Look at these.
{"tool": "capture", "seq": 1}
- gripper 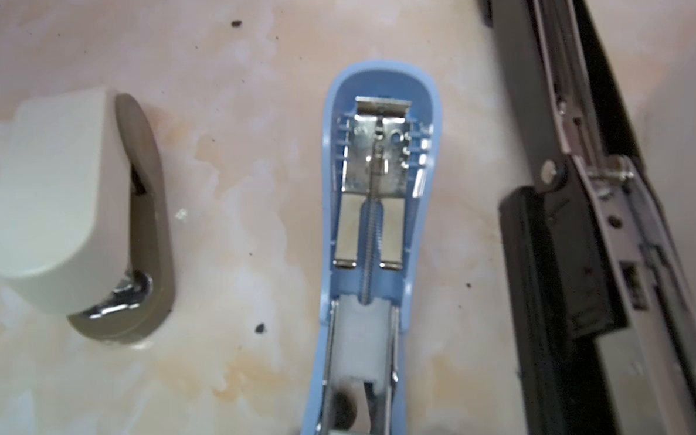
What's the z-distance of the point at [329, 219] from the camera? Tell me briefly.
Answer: Roughly 95 millimetres.
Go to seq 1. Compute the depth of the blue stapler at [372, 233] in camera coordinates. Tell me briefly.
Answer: 96 millimetres, roughly.
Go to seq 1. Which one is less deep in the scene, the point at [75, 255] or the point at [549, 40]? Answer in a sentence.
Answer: That would be the point at [75, 255].
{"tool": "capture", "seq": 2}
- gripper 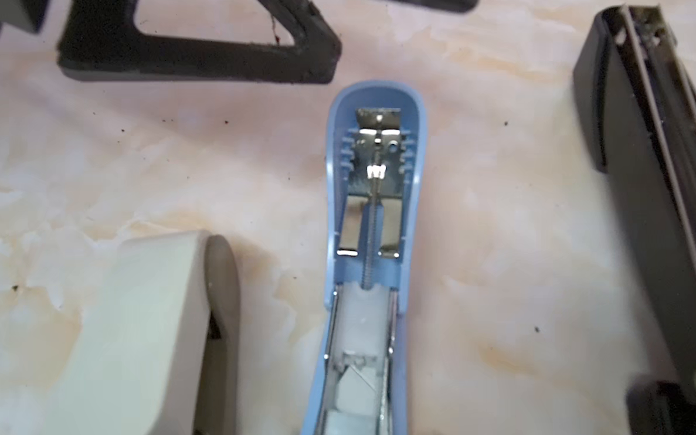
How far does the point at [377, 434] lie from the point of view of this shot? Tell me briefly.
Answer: 86 millimetres.
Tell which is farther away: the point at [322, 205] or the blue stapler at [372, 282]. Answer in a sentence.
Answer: The point at [322, 205] is more distant.
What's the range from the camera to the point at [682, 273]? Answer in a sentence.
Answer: Its depth is about 98 millimetres.
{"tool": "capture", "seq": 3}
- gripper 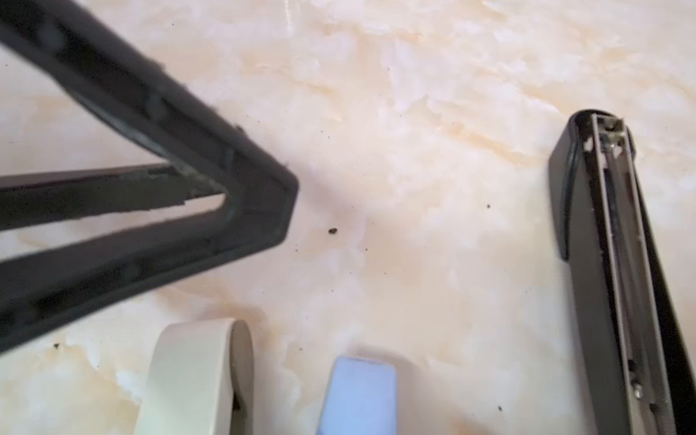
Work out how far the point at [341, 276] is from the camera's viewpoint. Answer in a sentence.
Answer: The camera is 168 millimetres from the point at [341, 276].
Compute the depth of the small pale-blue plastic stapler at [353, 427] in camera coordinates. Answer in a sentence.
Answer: I'd say 99 millimetres.
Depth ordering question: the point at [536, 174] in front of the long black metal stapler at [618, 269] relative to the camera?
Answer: Nope
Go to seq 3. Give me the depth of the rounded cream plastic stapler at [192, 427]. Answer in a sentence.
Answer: It's 104 millimetres away.
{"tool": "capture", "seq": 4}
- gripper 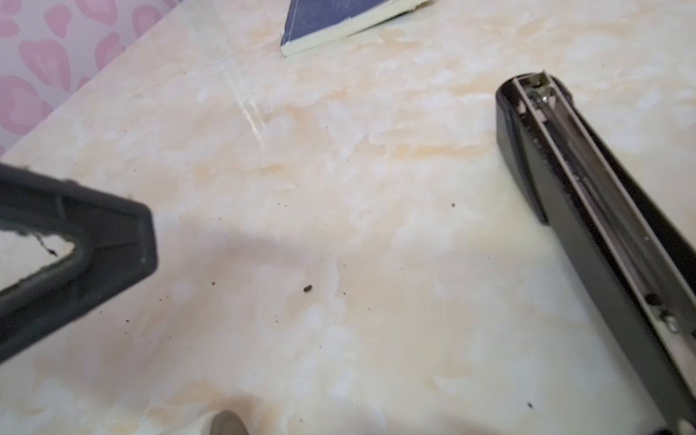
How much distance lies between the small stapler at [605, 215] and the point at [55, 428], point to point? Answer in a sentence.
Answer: It's about 227 millimetres.
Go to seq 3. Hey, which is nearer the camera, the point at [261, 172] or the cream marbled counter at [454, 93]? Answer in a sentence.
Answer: The point at [261, 172] is the nearer one.
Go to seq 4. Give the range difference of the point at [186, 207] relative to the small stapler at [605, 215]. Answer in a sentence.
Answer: Depth difference is 120 millimetres.
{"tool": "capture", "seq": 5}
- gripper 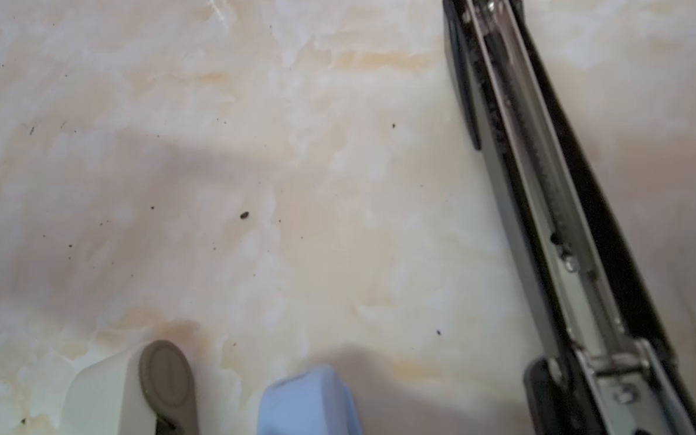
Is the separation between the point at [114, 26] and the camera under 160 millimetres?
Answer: Nope
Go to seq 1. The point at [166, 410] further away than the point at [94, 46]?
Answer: Nope
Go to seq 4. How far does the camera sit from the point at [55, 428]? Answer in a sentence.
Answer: It's 163 millimetres away.
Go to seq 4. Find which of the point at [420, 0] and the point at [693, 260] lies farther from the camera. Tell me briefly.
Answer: Probably the point at [420, 0].
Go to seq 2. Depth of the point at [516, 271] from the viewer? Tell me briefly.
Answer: Looks like 126 millimetres.
